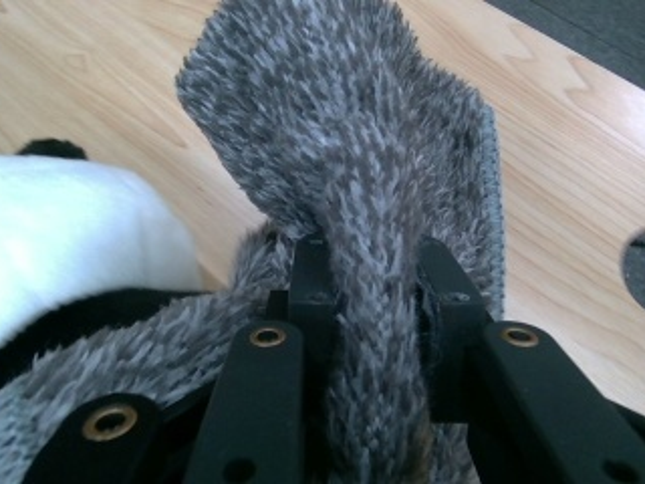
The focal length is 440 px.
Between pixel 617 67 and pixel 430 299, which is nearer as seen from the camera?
pixel 430 299

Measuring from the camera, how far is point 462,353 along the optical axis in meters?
0.077

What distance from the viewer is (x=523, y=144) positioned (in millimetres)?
239

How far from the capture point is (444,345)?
77mm

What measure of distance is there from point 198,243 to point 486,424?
0.197 m

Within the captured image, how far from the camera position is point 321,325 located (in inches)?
3.07

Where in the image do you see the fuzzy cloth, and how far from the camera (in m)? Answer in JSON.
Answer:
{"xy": [379, 152], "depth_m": 0.089}

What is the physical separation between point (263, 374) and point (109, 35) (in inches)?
11.91

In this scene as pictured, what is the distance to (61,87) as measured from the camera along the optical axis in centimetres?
27.9

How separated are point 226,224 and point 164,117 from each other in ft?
0.269

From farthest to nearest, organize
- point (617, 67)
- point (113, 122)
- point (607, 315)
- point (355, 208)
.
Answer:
point (617, 67), point (113, 122), point (607, 315), point (355, 208)

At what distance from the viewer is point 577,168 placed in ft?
0.760

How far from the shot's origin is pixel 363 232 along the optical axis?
84 millimetres

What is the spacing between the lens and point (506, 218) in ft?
0.747

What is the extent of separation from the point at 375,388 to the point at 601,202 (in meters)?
0.208

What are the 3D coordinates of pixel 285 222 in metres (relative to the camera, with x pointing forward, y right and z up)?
(0.113, -0.010, 0.005)

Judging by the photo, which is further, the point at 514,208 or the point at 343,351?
the point at 514,208

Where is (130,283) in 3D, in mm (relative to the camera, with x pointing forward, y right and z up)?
(152, -66, -14)
